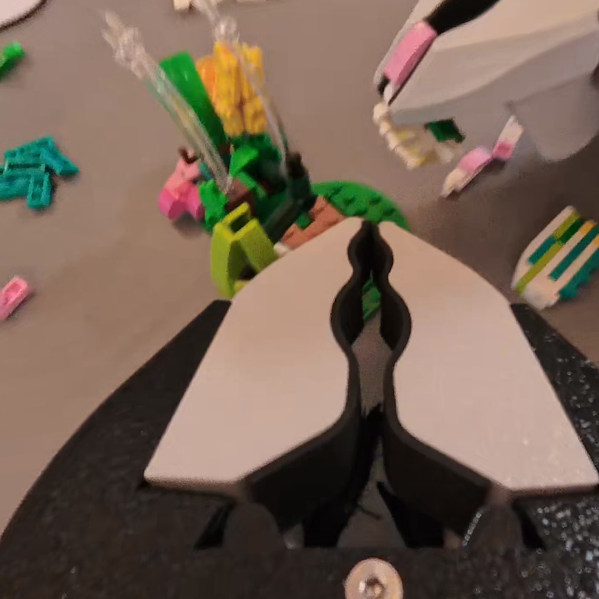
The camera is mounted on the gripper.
Operator: Camera-to-pink brick located at [4, 298] range? In inches, please. No need to be exact. Answer in JSON.
Robot: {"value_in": 8}
Operator: I'd like the distance from the camera to the green base plate located at [366, 197]. In inches, please. No need to be exact. Answer in JSON.
Robot: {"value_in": 8}
Operator: Check if the point at [84, 363] is closer to camera than the point at [408, 240]. Answer in JSON.
Robot: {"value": false}
Operator: Find the depth of the point at [343, 473]. In inches, please. No need to be exact. Answer in JSON.
Robot: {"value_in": 3}
Operator: camera to the point at [251, 482] distance pls
In inches, please. No need to be exact. Answer in JSON.
Robot: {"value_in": 3}
Operator: How far from the camera would you say the point at [87, 273] is? In inches, please. No need to be exact. Answer in JSON.
Robot: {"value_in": 8}
